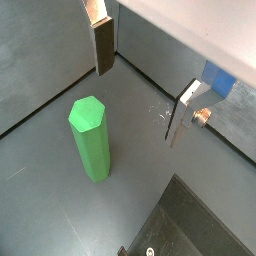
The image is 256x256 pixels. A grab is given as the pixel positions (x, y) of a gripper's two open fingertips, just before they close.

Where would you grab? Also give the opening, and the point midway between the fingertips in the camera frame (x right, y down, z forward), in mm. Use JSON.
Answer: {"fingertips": [[65, 143], [115, 125]], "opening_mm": 63, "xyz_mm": [-42, 5, 197]}

